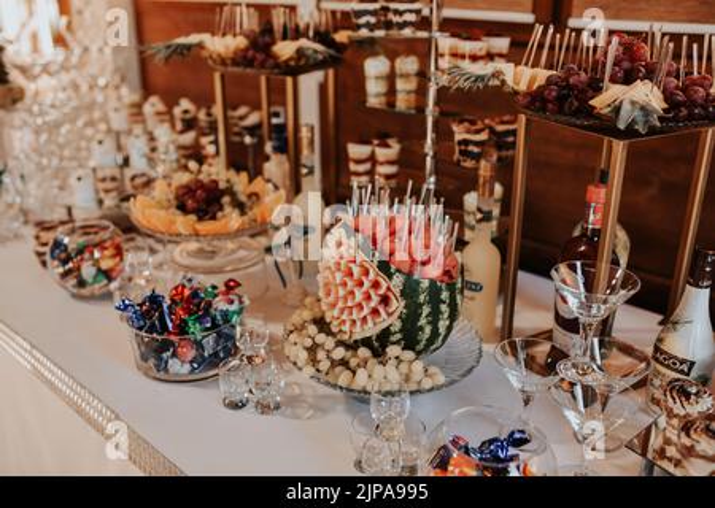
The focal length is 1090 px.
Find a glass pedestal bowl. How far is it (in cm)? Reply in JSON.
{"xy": [482, 438], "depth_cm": 166.7}
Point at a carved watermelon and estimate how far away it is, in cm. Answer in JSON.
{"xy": [385, 297], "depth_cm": 175.0}
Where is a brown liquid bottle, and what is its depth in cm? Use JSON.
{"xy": [587, 254], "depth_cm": 192.1}
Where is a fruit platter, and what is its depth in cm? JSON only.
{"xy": [385, 305], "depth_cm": 175.1}
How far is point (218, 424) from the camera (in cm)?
176.5
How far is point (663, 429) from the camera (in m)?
1.63
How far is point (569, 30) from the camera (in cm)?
211.5
